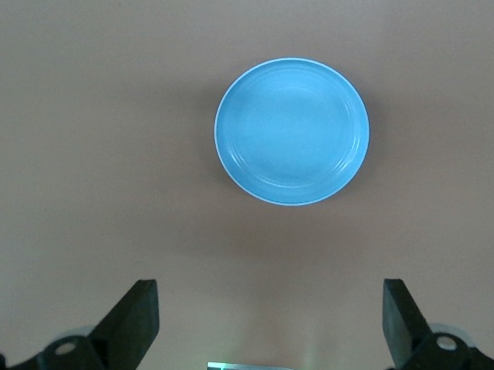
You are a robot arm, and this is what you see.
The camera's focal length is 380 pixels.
(1) Compute the x-y correction (tool frame, no approach) needed to point the gripper at the blue plate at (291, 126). Use millimeters. A rough figure will do.
Solution: 4 mm right; 54 mm up
(2) Teleop check — nudging the hand 200 mm forward, would it still be short of the blue plate?
Solution: Yes
